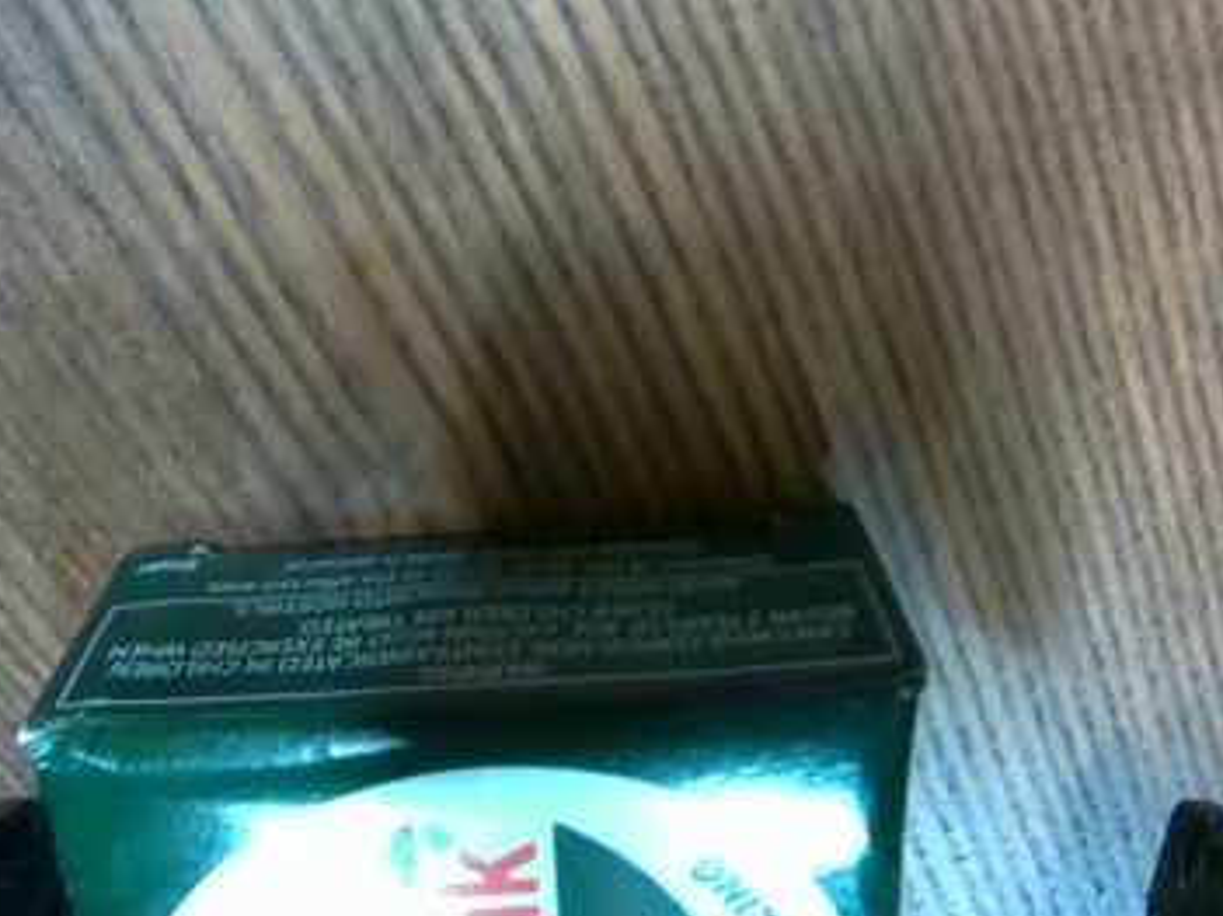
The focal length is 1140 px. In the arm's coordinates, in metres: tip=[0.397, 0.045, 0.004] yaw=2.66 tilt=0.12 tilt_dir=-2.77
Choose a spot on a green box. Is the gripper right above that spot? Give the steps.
Green box: at (479, 781)
Going straight down, the gripper lands at: (604, 859)
Error right in the picture ≈ -0.010 m
Error up in the picture ≈ 0.016 m
Picture right, in the arm's axes = (cos(yaw), sin(yaw)) = (cos(2.66), sin(2.66)) = (-0.886, 0.463)
Picture up, in the arm's axes = (-sin(yaw), cos(yaw)) = (-0.463, -0.886)
Move = error right × picture right + error up × picture up = -0.010 × (-0.886, 0.463) + 0.016 × (-0.463, -0.886) = (0.001, -0.019) m
Target = tip + move = (0.397, 0.045) + (0.001, -0.019) = (0.398, 0.026) m
Distance to move = √(0.001² + (-0.019)²) = 0.019 m
Lined up (within 0.02 m)? 0.019 < 0.02, so yes
